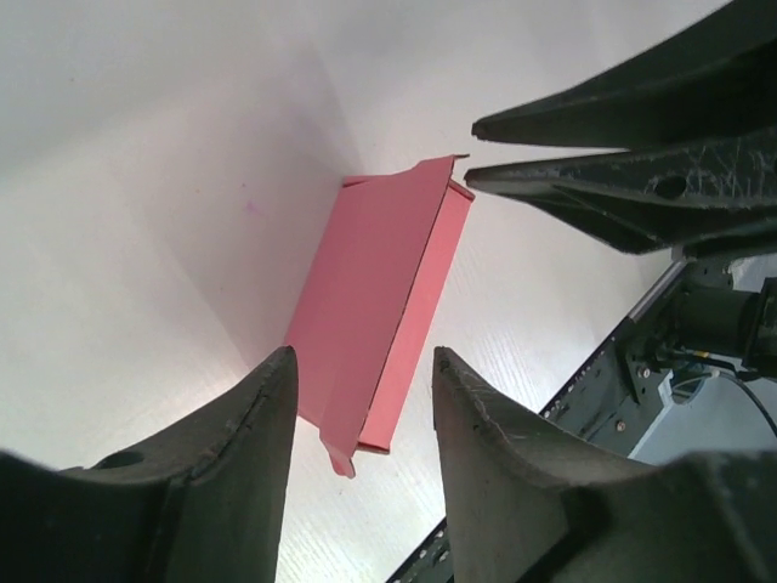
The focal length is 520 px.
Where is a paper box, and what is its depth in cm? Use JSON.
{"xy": [368, 300], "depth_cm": 22.9}
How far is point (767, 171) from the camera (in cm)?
14.0
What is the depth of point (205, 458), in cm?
7.1
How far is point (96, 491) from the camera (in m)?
0.04
